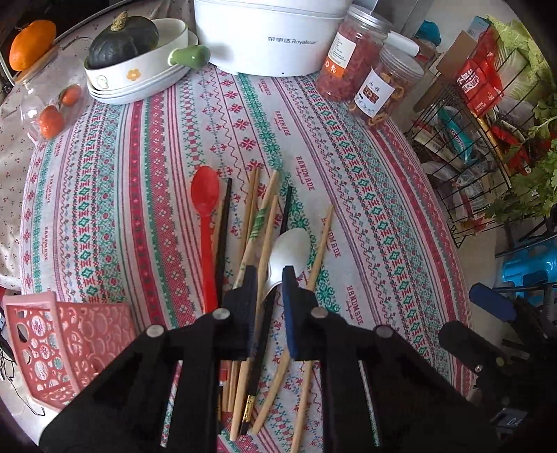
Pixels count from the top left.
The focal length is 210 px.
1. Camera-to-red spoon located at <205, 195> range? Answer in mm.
Around 185 millimeters.
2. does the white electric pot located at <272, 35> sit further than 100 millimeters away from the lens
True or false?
true
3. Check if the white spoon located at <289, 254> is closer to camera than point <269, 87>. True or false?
true
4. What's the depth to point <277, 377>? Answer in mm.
145 millimeters.
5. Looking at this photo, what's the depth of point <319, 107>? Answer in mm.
It's about 254 millimeters away.
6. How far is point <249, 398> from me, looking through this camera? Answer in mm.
About 133 millimeters.
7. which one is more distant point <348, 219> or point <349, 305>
I think point <348, 219>.
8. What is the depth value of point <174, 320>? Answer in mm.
151 millimeters or so.
